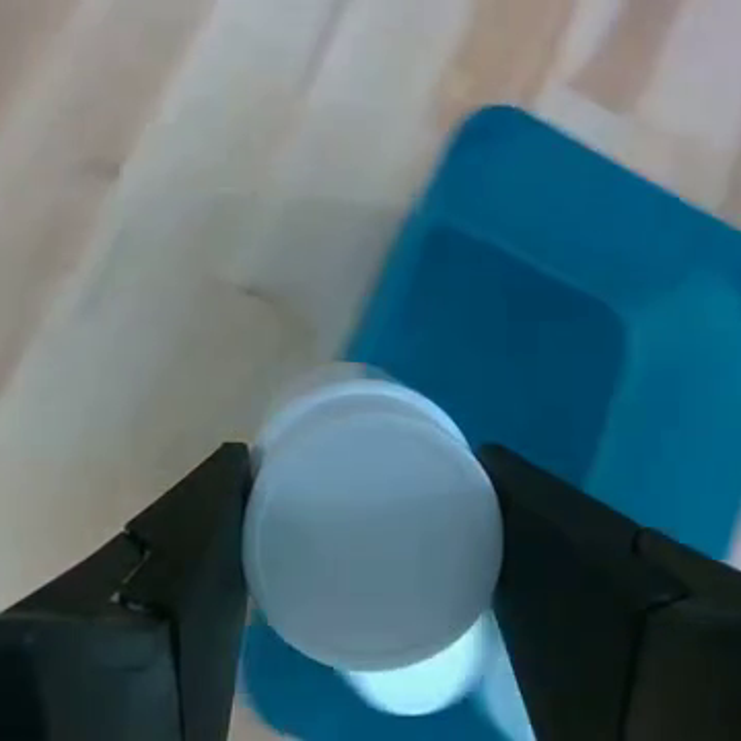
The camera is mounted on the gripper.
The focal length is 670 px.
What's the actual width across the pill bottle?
About 3.2 cm.

